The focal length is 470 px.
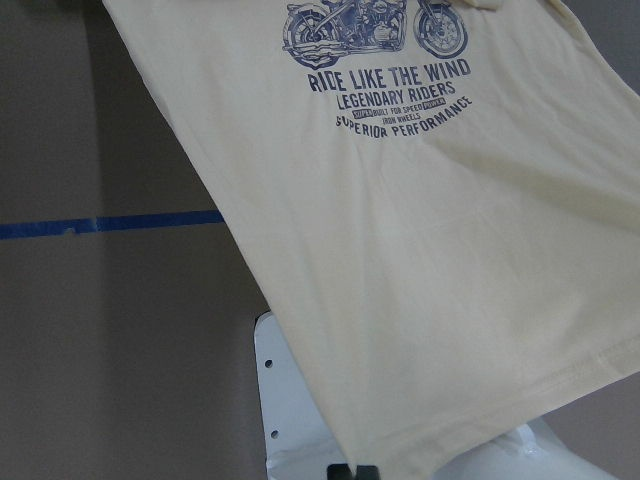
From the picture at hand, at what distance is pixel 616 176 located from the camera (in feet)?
1.247

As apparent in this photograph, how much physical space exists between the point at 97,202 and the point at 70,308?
77 mm

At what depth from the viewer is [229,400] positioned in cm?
36.7

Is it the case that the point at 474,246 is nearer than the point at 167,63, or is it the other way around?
the point at 167,63

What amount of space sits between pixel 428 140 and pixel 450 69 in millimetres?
74

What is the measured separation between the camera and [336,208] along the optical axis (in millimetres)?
288

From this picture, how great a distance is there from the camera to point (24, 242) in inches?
12.37

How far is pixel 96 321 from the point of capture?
0.331 meters

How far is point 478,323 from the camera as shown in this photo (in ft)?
0.979

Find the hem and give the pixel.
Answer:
[452, 438]

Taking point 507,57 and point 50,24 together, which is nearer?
point 50,24

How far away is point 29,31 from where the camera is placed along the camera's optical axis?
1.013 feet

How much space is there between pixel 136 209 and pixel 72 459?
0.603ft

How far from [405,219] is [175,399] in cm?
21.8

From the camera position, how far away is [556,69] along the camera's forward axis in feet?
1.370

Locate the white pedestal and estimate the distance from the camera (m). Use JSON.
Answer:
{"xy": [291, 401], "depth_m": 0.361}

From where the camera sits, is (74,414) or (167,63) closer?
(167,63)

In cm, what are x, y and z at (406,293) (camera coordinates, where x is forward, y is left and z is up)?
(28.4, -5.2, -3.1)

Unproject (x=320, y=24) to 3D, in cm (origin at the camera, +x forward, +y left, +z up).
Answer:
(34.2, 0.0, 16.1)
